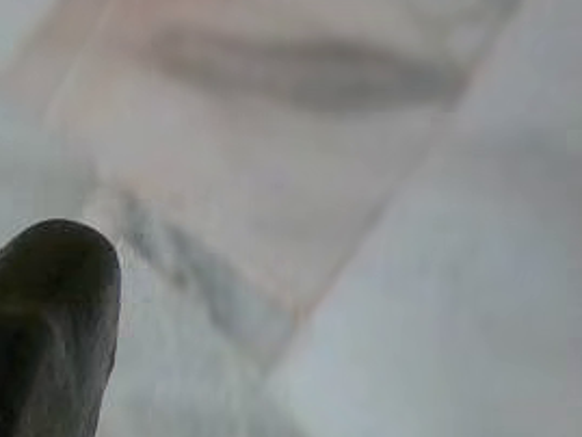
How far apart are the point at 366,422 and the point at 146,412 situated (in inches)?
6.51

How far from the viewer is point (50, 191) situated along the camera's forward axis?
2.307 feet

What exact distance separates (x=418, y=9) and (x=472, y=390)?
295 millimetres

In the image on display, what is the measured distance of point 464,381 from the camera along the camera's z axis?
63.6cm

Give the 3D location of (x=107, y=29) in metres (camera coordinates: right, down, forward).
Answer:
(-0.150, -0.155, 0.722)

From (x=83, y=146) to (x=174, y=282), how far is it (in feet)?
0.443

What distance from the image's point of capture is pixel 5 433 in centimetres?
6.5

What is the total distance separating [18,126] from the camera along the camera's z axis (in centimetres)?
71.9

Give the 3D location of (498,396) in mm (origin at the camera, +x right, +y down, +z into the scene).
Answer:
(149, 128, 631)

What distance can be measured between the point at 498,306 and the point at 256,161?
0.213 m

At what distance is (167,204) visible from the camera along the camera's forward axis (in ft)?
2.254

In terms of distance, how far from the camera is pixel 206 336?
664 mm

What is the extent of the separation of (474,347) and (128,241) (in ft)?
0.902

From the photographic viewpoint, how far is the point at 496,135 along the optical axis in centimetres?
66.7

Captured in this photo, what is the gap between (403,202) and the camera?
66.5 centimetres

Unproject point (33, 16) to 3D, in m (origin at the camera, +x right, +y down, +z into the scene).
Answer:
(-0.215, -0.169, 0.736)

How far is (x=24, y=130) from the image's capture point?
2.351 feet

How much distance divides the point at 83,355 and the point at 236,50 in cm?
63.0
